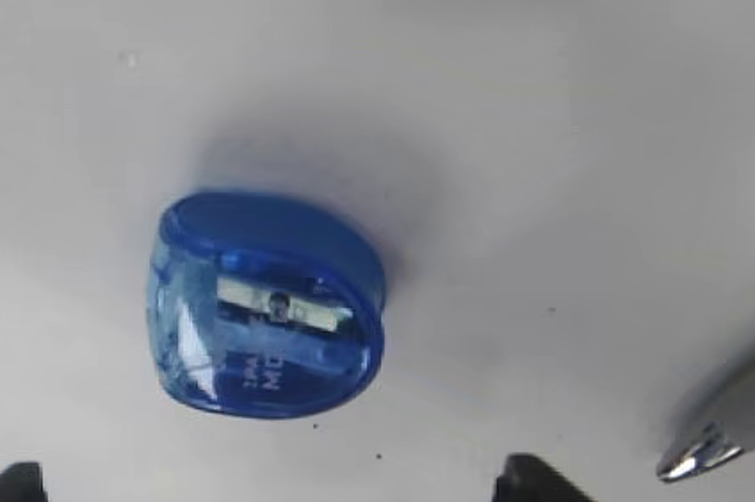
how wide the blue pencil sharpener is? Tell me briefly.
Somewhere near 0.039 meters.
In this picture, how far from the camera is the blue pencil sharpener? Tell me briefly.
Estimated at 0.138 meters.
